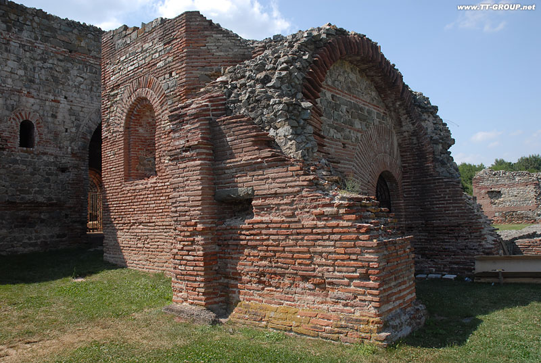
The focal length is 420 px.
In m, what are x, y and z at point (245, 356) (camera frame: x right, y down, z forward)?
(-0.25, 1.76, 4.16)

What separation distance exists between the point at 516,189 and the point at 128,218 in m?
20.8

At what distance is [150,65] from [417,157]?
6040 mm

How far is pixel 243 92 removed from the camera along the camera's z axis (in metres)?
6.04

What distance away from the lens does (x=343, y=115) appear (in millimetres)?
7281

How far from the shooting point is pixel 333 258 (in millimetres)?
4582

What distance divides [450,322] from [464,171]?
45.0 metres

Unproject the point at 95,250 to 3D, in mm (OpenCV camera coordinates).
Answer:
(-4710, 1851, 11141)

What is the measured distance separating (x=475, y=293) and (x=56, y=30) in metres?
12.7

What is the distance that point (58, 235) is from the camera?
39.0 feet

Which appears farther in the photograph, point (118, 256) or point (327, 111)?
point (118, 256)

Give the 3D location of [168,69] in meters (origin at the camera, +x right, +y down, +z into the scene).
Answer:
(-2.05, -2.25, 8.31)

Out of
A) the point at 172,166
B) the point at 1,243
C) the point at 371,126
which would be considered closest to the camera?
the point at 172,166

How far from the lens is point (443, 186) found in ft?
28.6

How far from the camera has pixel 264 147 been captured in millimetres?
5469

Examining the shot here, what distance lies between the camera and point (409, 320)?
4719 mm

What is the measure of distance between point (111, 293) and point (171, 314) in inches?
76.0

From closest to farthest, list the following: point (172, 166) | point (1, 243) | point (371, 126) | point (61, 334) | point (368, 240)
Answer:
point (368, 240) → point (61, 334) → point (172, 166) → point (371, 126) → point (1, 243)

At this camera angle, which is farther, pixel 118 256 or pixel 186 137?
pixel 118 256

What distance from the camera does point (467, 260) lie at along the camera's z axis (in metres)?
8.24

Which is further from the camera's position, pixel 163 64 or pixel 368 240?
pixel 163 64

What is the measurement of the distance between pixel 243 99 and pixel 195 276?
2582 mm

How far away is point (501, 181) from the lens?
2273 centimetres
